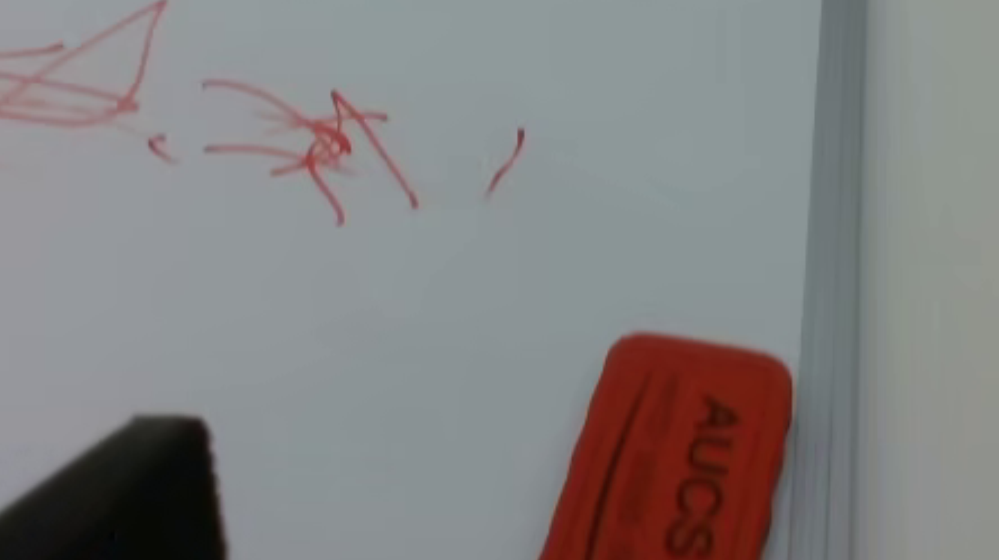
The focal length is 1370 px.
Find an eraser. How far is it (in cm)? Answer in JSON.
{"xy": [660, 502], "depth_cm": 38.1}
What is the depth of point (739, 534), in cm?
37.6
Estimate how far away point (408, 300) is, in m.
0.449
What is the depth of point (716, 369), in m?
0.413
